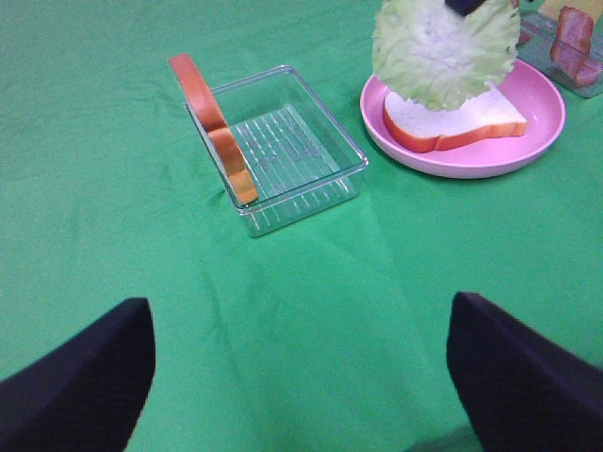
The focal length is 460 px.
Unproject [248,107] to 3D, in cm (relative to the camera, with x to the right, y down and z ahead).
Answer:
(-6.2, -11.8, 56.0)

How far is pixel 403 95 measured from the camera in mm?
448

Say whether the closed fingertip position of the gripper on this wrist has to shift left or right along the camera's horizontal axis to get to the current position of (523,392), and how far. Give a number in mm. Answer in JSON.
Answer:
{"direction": "right", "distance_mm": 41}

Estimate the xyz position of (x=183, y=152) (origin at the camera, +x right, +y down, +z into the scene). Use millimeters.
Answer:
(-134, -61, 535)

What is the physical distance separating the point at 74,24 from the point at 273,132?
0.441 meters

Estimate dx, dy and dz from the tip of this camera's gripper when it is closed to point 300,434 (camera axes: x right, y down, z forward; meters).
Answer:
(0.000, 0.130, 0.210)

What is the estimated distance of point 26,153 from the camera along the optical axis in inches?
21.85

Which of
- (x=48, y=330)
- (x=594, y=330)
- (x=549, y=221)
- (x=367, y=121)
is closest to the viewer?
(x=594, y=330)

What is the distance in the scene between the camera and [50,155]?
1.801ft

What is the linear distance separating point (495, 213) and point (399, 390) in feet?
0.644

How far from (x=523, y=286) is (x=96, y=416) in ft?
1.237

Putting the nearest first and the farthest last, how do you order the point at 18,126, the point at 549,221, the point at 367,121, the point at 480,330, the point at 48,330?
the point at 480,330
the point at 48,330
the point at 549,221
the point at 367,121
the point at 18,126

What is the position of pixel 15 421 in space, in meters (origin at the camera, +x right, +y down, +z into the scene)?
(-0.041, 0.031, 0.067)

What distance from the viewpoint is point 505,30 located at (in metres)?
0.392

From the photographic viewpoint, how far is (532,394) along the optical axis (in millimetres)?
83

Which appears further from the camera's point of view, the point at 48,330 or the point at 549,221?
the point at 549,221

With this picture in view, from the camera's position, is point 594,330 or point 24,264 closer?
point 594,330

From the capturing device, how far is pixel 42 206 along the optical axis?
19.55 inches

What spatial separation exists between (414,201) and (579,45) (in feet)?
0.856

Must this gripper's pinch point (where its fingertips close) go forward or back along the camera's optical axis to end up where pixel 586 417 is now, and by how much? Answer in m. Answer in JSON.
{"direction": "back", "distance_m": 0.053}

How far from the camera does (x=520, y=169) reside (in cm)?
47.5

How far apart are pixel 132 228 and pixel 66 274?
72mm

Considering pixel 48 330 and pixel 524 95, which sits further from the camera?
pixel 524 95

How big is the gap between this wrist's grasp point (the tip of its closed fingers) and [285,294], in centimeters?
28.7

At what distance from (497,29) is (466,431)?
31.5cm

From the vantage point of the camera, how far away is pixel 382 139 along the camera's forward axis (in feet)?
1.577

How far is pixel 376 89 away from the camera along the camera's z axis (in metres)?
0.548
